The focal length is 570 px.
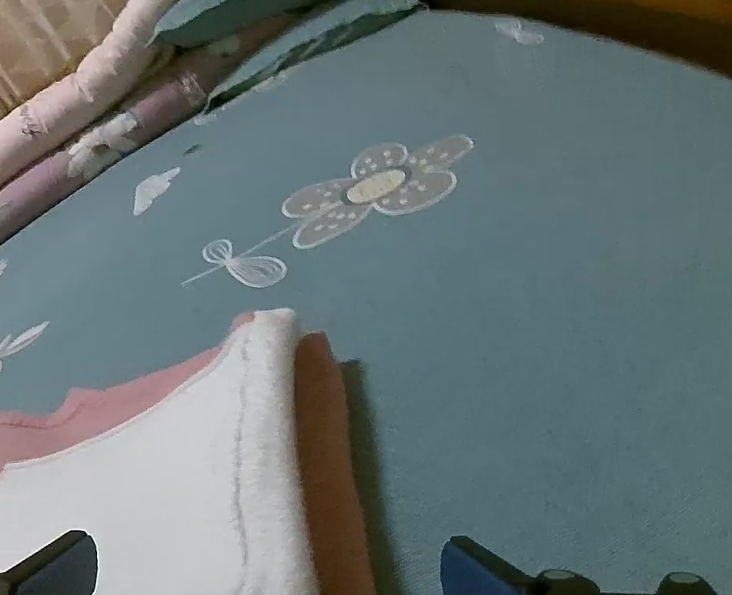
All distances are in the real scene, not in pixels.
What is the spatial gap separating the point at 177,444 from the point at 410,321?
136mm

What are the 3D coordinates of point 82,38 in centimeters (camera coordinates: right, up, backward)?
(-110.9, 115.1, -204.7)

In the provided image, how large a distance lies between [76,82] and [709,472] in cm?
110.5

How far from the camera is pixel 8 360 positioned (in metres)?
0.497

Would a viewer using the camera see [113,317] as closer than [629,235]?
No

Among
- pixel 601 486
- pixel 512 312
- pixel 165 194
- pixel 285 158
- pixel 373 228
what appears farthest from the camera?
pixel 165 194

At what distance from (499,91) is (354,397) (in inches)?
14.31

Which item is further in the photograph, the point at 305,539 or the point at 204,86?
the point at 204,86

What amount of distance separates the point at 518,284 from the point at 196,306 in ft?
0.763

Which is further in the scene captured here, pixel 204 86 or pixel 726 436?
pixel 204 86

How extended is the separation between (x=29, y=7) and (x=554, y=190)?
96.40 inches

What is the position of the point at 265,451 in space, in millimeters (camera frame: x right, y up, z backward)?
(-33, -51, -186)

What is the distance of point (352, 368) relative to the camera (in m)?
0.286

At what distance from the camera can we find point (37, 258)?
0.735 m

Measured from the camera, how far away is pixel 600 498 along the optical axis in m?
0.181

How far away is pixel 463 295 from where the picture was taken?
0.297 meters

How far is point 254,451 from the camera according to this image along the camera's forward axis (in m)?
0.187

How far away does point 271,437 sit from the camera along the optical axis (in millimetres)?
192

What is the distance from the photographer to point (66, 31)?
200.8 centimetres

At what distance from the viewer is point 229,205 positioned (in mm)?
540

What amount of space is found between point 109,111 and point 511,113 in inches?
32.48

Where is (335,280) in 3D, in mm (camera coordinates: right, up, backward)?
(-18, 10, -357)

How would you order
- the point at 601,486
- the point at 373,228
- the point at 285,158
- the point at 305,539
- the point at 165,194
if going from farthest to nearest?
the point at 165,194 > the point at 285,158 > the point at 373,228 > the point at 601,486 > the point at 305,539
